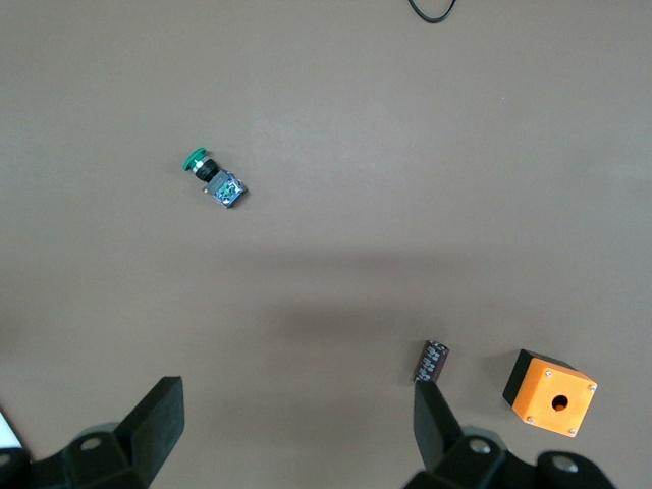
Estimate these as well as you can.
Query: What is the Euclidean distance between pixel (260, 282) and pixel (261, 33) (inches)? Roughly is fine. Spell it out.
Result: Thirteen inches.
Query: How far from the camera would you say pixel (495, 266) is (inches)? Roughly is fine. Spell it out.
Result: Twenty-one inches.
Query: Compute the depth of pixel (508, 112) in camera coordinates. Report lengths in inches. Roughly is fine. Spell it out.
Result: Twenty inches.
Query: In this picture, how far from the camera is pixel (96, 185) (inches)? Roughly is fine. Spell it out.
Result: Twenty-one inches.
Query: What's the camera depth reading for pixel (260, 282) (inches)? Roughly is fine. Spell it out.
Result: Twenty-one inches.
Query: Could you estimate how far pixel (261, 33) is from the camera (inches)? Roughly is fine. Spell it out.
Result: Twenty inches.
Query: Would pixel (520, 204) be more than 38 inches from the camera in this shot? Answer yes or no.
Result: No.
